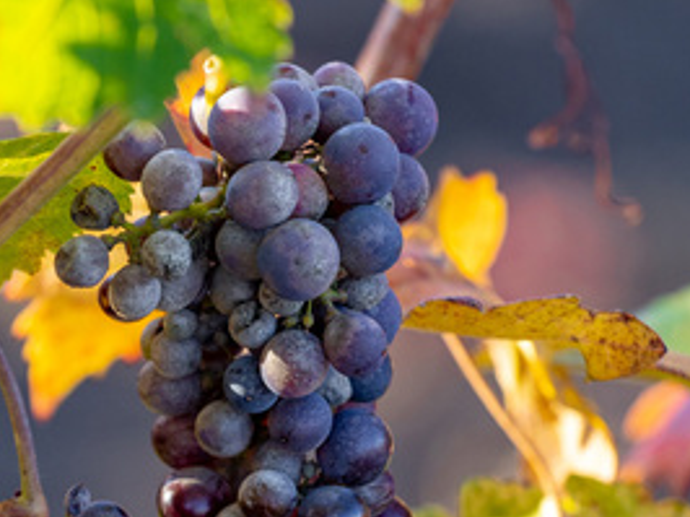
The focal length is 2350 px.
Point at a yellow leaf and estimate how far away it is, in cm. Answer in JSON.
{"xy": [68, 339], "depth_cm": 65.6}
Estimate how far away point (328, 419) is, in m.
0.471
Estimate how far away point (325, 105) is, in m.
0.471
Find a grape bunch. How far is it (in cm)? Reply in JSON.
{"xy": [273, 323], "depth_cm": 46.4}
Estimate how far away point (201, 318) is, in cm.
47.6
